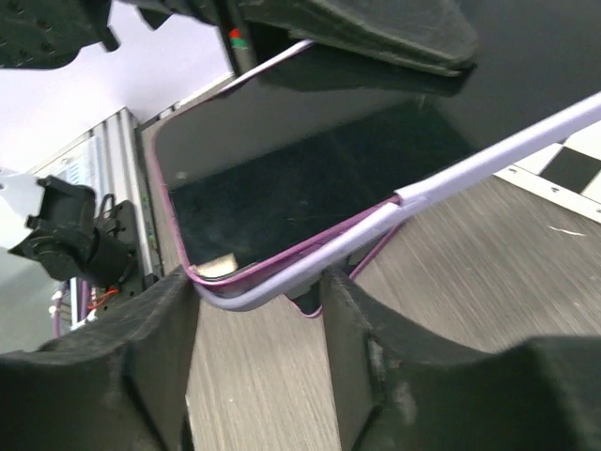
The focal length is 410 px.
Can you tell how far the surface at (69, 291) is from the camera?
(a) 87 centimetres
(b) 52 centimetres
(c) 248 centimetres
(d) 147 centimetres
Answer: (b) 52 centimetres
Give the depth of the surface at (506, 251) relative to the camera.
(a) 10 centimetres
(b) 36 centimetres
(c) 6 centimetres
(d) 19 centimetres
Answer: (b) 36 centimetres
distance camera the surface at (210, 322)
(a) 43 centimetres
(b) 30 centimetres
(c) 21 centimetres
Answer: (a) 43 centimetres
